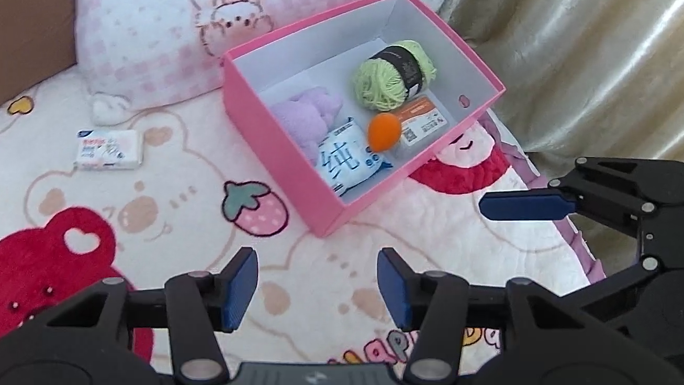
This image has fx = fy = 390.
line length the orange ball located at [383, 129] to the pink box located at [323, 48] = 14.8 centimeters
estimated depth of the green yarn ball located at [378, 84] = 46.4 centimeters
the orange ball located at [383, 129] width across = 4.1 centimeters
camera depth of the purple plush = 45.4 centimeters
